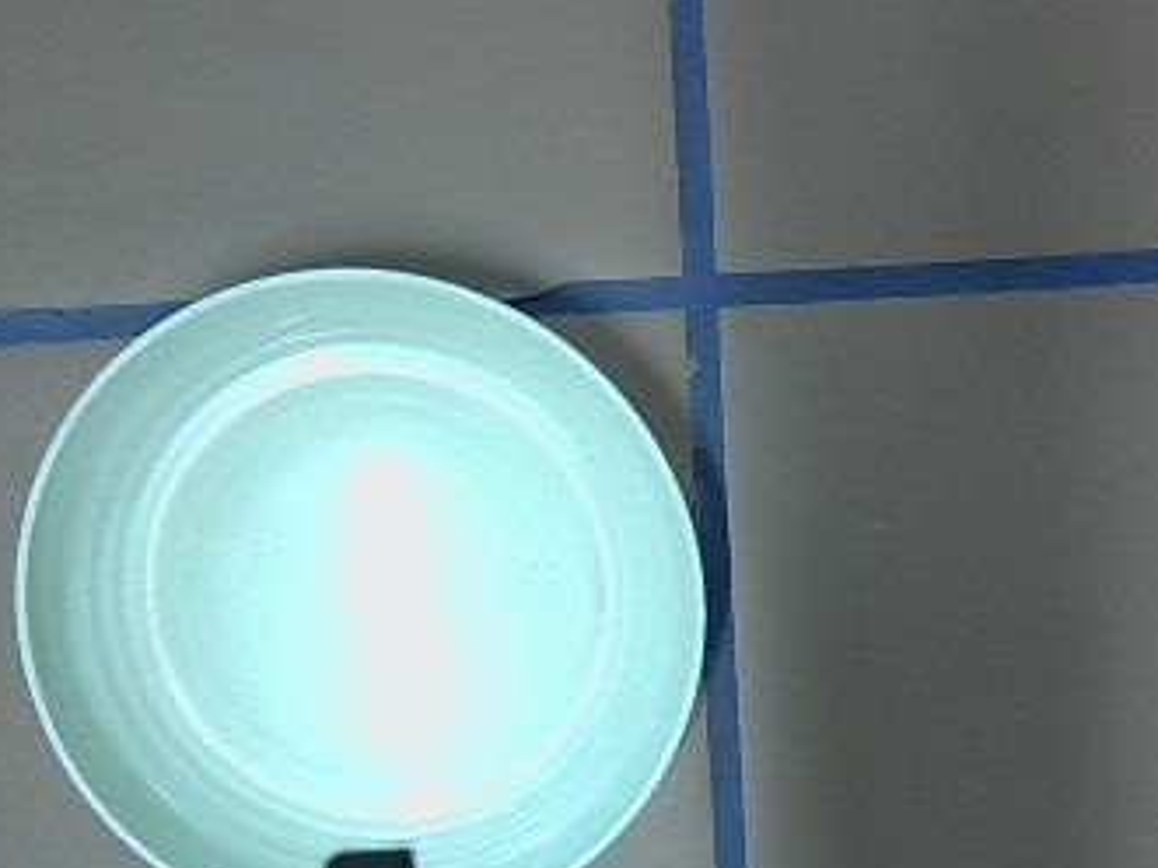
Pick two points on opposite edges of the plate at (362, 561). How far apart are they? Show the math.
Actual size ≈ 19.6 cm
Edge pixels: (19, 583), (701, 613)
Apparent size = sqrt((701 - 19)^2 + (613 - 583)^2) = 683 px
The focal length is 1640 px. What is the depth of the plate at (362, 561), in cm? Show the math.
Depth = focal length * actual size / apparent size = 1640 * 19.6 / 683 = 47.1 cm
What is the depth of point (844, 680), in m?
0.505
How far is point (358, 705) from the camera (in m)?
0.495
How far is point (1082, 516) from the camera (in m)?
0.498
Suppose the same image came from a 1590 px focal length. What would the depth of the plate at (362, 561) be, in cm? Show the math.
Depth = focal length * actual size / apparent size = 1590 * 19.6 / 683 = 45.6 cm
